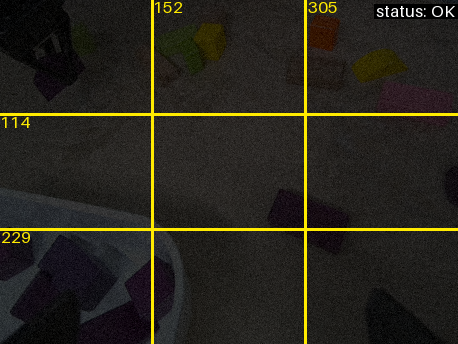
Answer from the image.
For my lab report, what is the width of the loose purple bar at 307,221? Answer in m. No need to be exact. 0.03 metres
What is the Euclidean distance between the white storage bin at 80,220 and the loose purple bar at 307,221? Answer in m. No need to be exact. 0.18 metres
